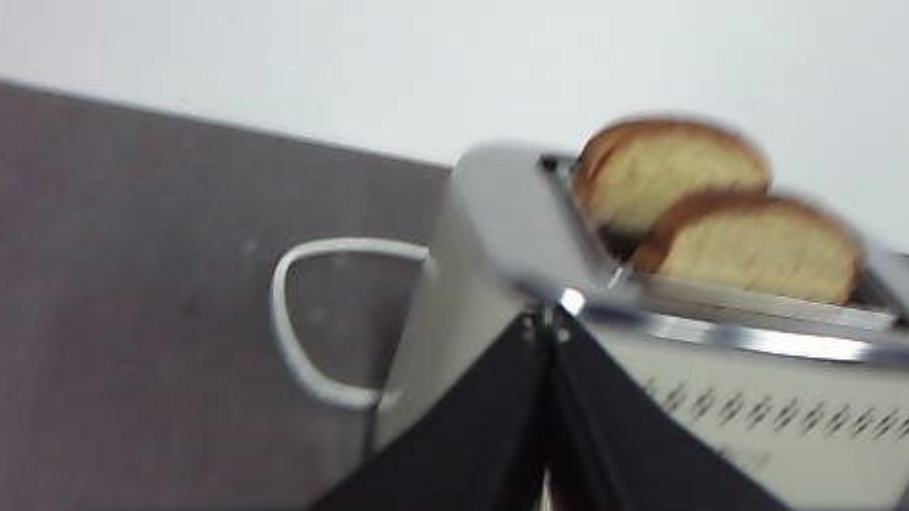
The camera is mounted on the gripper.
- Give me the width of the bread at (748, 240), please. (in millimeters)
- Roughly 41 mm.
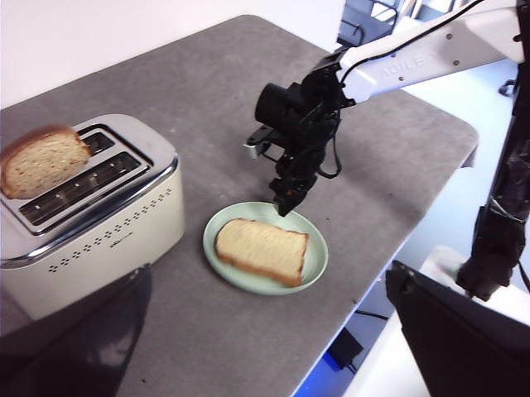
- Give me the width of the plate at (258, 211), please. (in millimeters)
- Roughly 204 mm.
